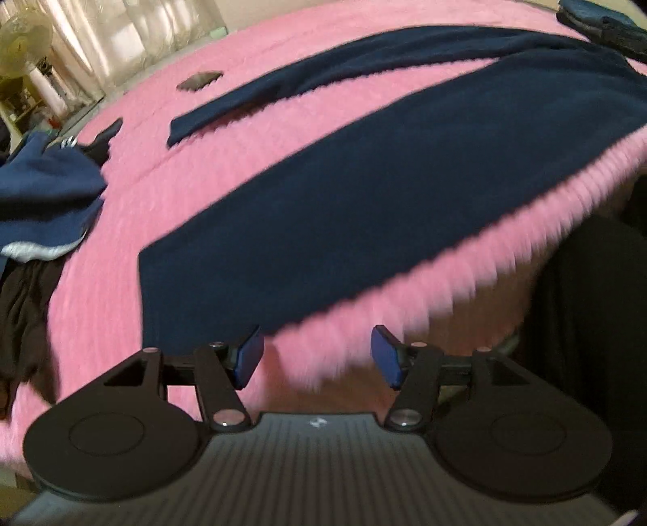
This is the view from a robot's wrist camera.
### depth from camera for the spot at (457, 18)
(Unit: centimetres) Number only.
48.4

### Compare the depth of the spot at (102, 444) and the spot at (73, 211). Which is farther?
spot at (73, 211)

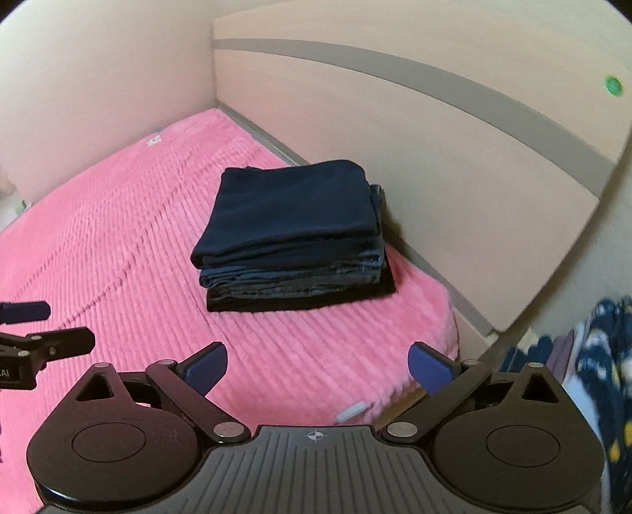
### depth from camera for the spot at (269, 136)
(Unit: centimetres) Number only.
87.3

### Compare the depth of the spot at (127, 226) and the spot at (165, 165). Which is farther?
spot at (165, 165)

